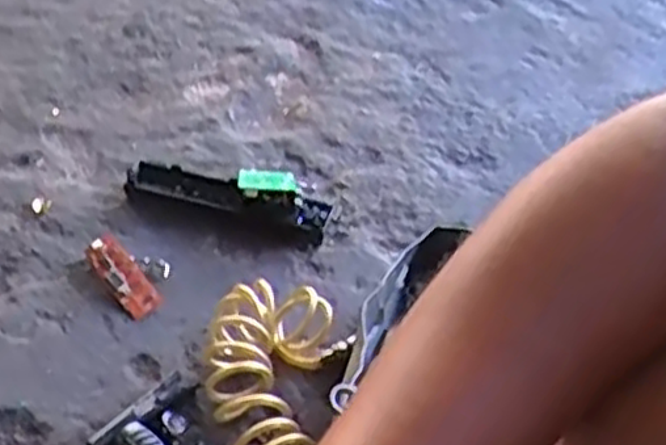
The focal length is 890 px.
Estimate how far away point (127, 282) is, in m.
1.051
